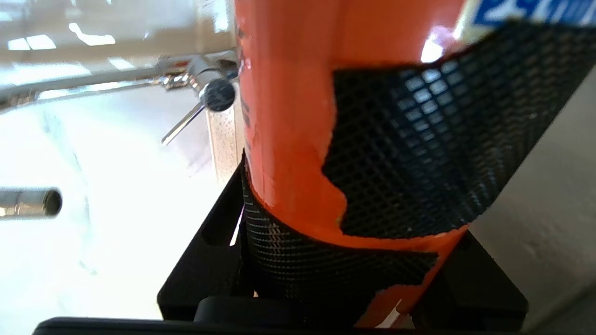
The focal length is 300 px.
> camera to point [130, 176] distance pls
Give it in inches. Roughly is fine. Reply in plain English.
From the viewpoint of this photo, point [130, 176] is 21 in away.
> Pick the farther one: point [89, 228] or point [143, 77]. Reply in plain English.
Depth comparison of point [89, 228] and point [143, 77]: the farther is point [89, 228].
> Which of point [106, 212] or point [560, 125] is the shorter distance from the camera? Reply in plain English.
Out of point [106, 212] and point [560, 125], closest to the camera is point [560, 125].
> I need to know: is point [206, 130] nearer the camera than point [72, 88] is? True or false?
false
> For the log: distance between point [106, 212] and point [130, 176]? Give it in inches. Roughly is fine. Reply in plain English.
A straight line from point [106, 212] to point [130, 176] would be 4 in long.
